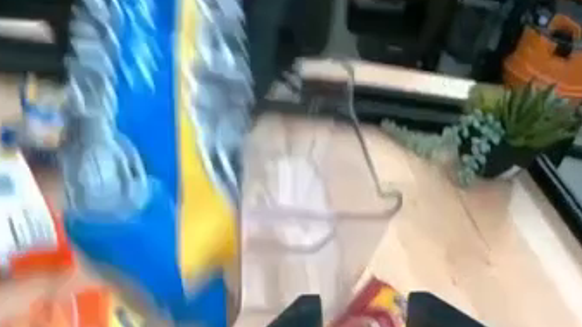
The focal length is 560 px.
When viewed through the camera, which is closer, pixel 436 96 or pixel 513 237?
pixel 513 237

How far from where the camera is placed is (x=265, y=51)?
0.170m

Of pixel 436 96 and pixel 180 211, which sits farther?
pixel 436 96

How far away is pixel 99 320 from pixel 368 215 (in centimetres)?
27.5

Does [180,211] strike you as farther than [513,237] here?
No

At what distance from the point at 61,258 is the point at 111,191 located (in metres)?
0.342

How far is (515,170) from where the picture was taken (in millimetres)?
615

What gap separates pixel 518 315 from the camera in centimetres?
45.4

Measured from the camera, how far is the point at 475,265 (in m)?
0.497

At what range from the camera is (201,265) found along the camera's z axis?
3.51 inches

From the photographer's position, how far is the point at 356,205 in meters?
0.538

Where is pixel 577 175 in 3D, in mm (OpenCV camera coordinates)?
(1304, 56, 2505)

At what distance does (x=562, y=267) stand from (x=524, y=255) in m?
0.038

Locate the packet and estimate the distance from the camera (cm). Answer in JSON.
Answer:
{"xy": [159, 132], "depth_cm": 9.5}

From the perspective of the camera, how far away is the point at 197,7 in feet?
0.361

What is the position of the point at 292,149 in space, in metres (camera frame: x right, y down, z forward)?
(0.002, -0.013, 0.591)

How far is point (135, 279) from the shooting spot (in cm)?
8.7

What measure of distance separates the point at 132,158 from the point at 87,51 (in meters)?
0.023
